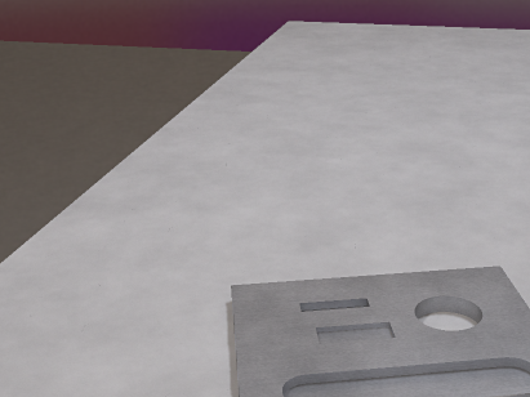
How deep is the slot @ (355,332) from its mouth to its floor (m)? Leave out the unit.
0.004
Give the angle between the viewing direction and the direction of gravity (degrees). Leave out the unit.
67
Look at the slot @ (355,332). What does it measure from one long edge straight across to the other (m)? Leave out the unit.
0.019
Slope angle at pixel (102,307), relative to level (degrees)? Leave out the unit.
0
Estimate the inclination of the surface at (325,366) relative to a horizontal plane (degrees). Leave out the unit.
2
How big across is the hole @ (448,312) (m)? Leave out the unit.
0.045
